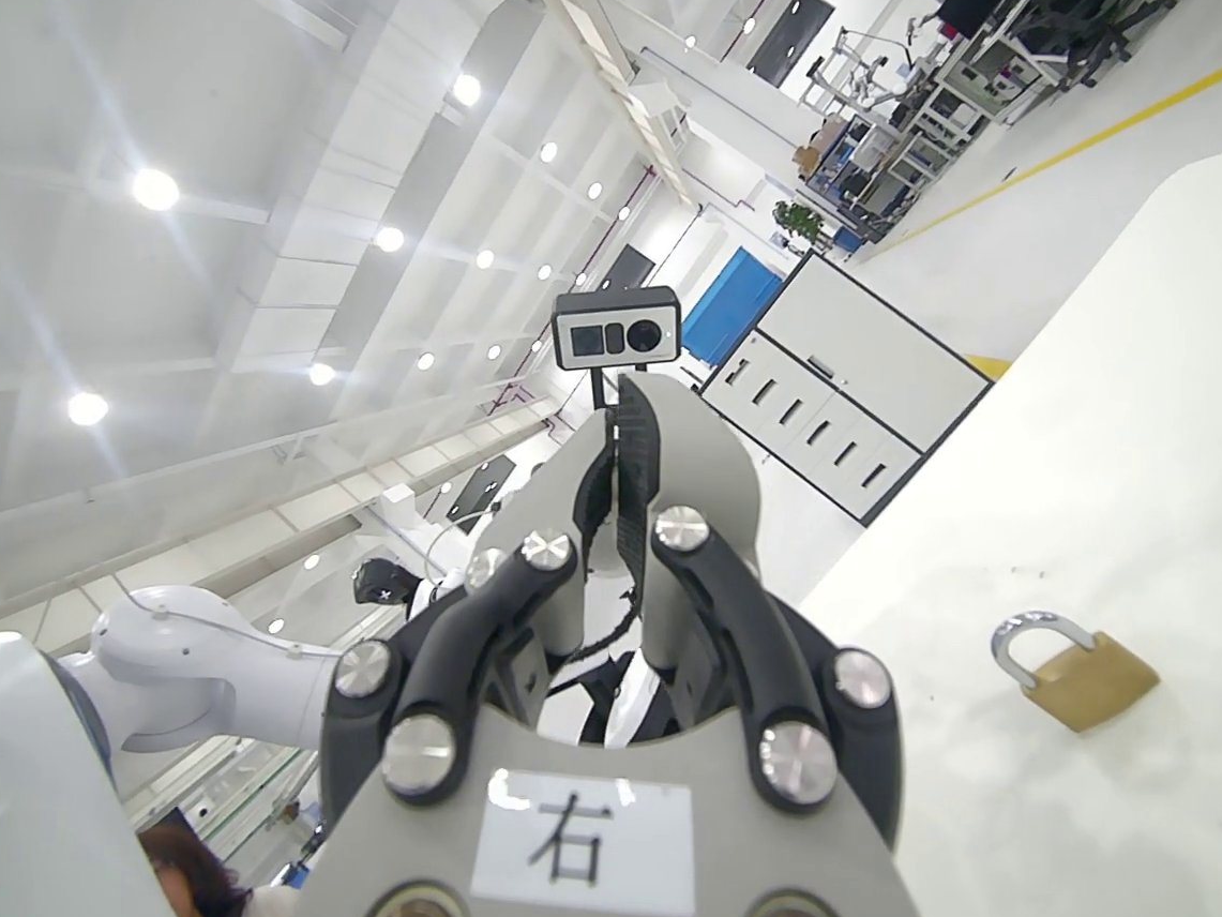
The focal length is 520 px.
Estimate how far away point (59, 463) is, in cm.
306.3
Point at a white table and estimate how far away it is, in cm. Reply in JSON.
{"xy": [1130, 423], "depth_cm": 30.1}
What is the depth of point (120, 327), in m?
2.979
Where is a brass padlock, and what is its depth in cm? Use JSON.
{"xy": [1077, 676], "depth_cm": 20.9}
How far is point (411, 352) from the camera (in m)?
5.277
